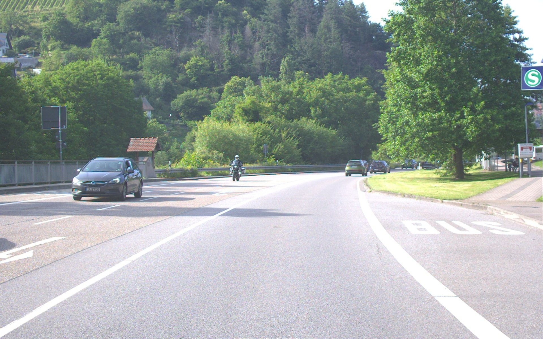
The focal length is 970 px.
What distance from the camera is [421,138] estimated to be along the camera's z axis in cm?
6074

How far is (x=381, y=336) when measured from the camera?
8449 mm

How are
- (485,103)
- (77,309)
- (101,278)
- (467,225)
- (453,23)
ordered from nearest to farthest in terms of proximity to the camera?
1. (77,309)
2. (101,278)
3. (467,225)
4. (485,103)
5. (453,23)

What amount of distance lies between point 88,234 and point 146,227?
205cm

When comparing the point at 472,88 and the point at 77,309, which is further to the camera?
the point at 472,88

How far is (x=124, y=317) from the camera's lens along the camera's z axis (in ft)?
30.8

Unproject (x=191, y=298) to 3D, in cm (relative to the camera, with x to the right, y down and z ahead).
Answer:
(-86, 144, 1064)

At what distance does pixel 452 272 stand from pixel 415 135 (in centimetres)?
4877

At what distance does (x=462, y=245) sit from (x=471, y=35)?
48301mm

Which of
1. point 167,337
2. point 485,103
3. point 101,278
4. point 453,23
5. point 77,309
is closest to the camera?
point 167,337

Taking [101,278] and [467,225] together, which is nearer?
[101,278]

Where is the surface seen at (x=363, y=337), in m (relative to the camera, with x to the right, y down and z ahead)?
(0.82, 1.48, 8.43)

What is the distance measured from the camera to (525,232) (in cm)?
2050

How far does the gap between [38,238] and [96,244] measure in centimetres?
186

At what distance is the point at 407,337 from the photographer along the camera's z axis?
8426 mm

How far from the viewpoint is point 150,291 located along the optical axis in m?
11.1

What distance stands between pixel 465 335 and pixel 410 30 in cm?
5702

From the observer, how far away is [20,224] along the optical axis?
2168 cm

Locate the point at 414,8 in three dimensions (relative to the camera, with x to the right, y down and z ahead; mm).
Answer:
(9592, -10367, 64063)

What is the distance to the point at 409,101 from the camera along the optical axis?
6261 cm

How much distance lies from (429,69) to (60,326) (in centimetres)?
5488

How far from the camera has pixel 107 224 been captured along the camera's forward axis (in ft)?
71.7

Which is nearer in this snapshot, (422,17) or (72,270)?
(72,270)
